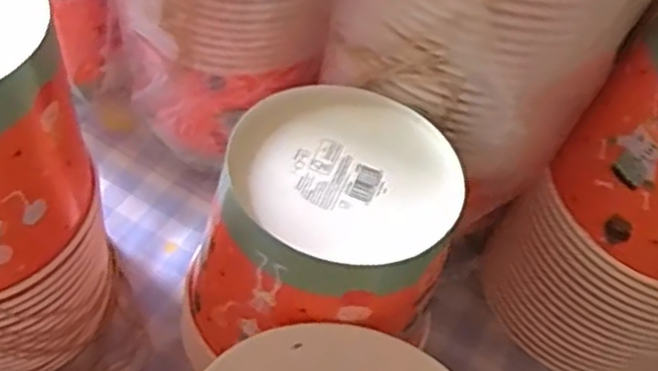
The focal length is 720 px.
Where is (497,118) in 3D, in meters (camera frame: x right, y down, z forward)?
(0.090, -0.036, 0.416)

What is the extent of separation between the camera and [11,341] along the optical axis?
0.426 meters

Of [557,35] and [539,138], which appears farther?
[539,138]

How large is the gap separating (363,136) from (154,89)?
0.186 meters

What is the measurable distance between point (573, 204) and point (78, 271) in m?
0.317

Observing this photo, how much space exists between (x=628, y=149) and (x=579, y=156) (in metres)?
0.035

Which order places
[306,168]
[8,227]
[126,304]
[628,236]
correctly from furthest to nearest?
[126,304], [628,236], [306,168], [8,227]

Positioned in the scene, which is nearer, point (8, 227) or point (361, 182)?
point (8, 227)

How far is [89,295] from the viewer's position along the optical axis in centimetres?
47.0

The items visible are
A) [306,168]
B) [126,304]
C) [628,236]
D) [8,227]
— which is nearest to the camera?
[8,227]

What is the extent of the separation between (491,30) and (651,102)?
10.5 cm

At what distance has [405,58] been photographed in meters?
0.431

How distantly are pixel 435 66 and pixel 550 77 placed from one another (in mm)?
60

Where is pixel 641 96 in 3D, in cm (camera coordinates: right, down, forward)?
(17.0, -4.8, 43.2)

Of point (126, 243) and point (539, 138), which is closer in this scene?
point (539, 138)

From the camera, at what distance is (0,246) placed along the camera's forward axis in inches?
14.30

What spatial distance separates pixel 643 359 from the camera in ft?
1.753

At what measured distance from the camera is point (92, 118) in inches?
24.30

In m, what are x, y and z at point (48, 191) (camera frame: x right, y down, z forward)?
(-0.151, 0.003, 0.373)

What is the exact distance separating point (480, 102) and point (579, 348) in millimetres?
221

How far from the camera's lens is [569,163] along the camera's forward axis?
48.2cm

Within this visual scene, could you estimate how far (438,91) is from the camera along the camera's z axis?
430 mm

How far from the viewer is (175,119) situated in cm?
55.6
